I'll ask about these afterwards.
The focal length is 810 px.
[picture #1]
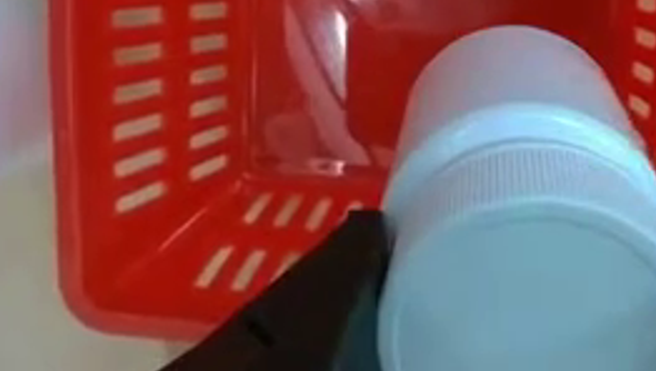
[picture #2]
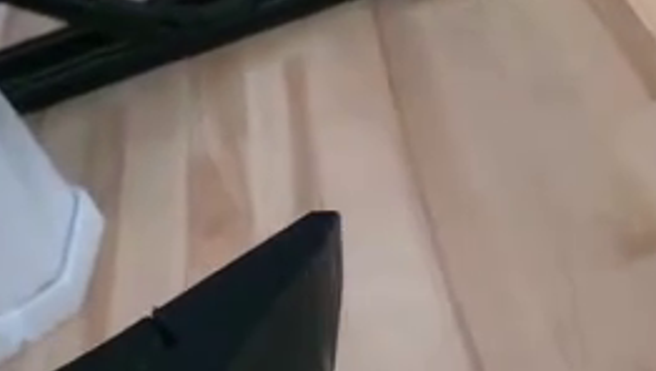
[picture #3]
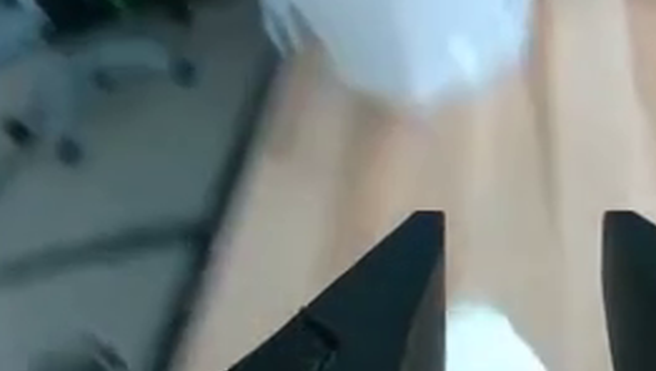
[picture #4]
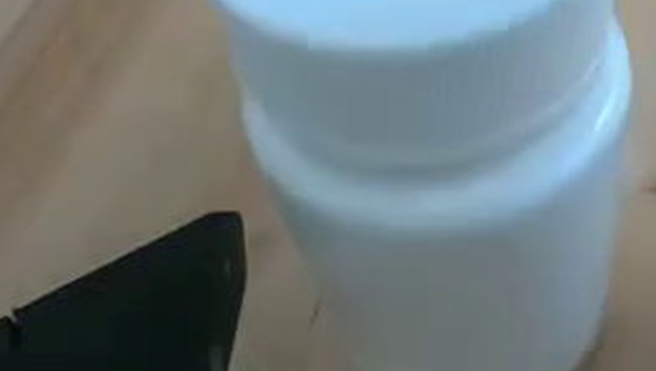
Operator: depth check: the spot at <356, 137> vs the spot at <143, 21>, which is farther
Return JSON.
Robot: {"result": "spot at <143, 21>"}
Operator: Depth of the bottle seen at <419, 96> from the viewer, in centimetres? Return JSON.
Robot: {"result_cm": 6.1}
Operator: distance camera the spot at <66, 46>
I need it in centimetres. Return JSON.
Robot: {"result_cm": 17.4}
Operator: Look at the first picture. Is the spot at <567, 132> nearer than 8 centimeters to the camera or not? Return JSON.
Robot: {"result": false}
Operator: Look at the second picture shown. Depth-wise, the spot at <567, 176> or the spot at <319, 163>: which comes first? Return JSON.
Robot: {"result": "spot at <567, 176>"}
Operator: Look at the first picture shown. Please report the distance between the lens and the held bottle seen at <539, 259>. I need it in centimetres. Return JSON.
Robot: {"result_cm": 8.9}
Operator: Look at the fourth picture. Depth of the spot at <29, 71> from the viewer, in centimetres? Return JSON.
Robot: {"result_cm": 17.2}
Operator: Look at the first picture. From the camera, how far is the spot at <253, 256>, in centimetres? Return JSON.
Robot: {"result_cm": 17.2}
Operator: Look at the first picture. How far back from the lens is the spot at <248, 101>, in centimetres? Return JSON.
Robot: {"result_cm": 19.8}
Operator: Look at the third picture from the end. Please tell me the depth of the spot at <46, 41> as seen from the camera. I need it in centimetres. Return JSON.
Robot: {"result_cm": 68.3}
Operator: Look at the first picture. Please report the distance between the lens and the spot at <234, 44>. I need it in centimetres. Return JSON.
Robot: {"result_cm": 19.1}
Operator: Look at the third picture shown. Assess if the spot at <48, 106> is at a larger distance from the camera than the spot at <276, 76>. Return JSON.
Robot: {"result": true}
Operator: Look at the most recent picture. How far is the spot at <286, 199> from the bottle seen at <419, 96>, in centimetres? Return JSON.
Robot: {"result_cm": 2.2}
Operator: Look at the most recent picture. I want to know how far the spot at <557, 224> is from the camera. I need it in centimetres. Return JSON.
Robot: {"result_cm": 7.7}
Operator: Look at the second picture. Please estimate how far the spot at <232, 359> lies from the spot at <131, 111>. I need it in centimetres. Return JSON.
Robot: {"result_cm": 56.3}
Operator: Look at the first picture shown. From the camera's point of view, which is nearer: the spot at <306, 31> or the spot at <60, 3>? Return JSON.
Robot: {"result": "spot at <60, 3>"}
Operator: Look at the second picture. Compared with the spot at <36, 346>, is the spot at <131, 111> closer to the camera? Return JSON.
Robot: {"result": false}
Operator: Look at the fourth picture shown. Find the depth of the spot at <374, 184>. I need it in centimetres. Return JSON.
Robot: {"result_cm": 7.0}
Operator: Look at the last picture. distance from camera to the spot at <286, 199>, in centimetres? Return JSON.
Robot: {"result_cm": 7.9}
